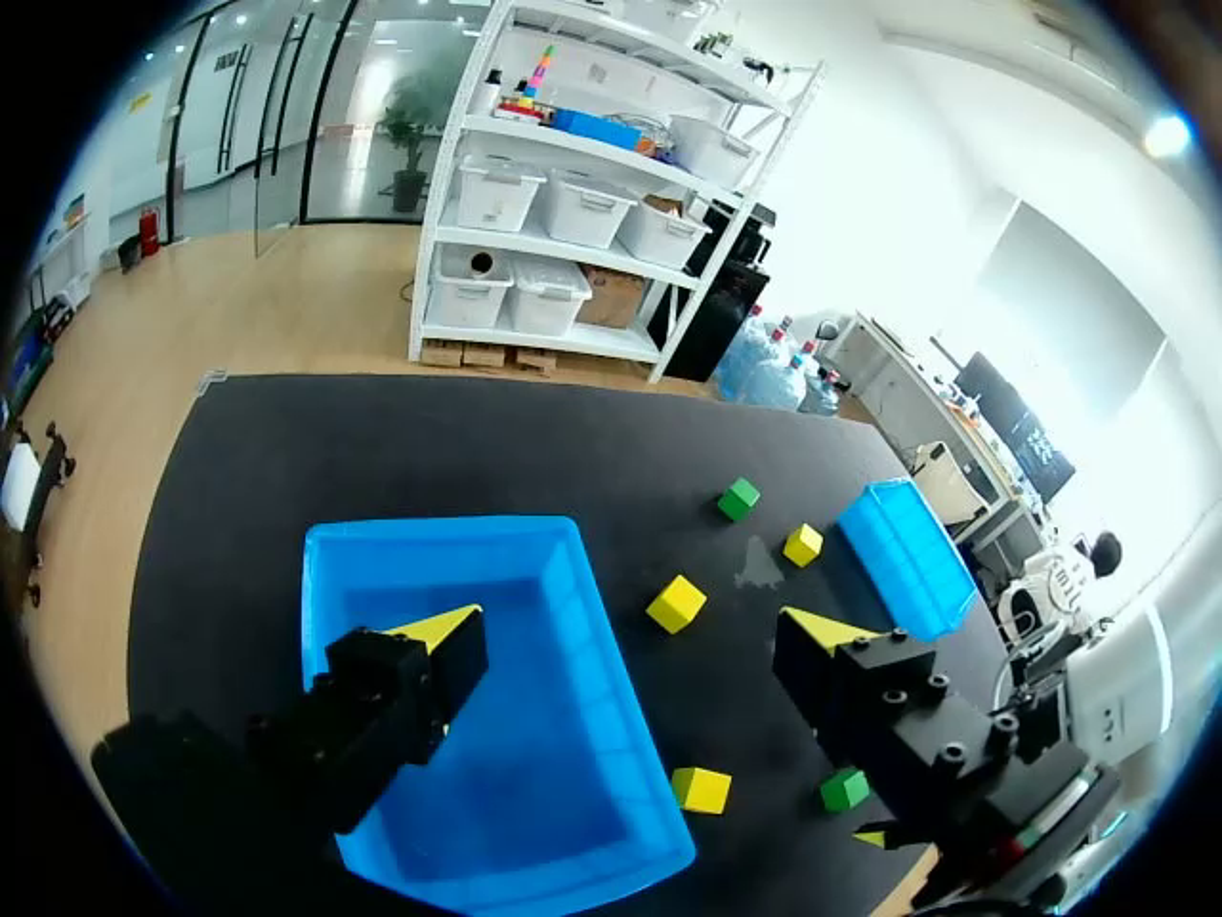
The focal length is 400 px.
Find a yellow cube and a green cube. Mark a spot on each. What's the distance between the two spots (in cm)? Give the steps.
Yellow cube: pixel (680, 600), depth ≈ 29.4 cm
Green cube: pixel (739, 497), depth ≈ 40.4 cm
Gap in the image plane ≈ 10.3 cm
Depth gap = 40.4 − 29.4 = 11.0 cm
Straight-line distance = √(gap in the image plane² + depth gap²) = √(10.3² + 11.0²) = 15.1 cm
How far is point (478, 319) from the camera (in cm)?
137.0
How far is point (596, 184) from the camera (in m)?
1.23
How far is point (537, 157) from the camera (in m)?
1.29
